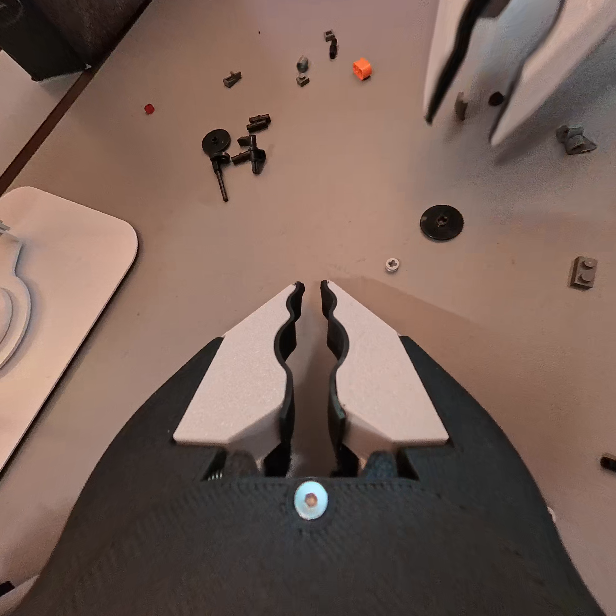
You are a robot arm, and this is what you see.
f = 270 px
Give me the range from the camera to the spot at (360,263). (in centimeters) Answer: 17 cm.
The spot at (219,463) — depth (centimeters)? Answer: 6 cm.
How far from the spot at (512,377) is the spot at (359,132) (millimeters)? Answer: 185 mm.
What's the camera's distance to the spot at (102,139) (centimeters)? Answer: 25 cm.
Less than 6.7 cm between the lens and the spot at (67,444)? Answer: No.
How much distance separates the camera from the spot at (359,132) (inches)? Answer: 8 in.
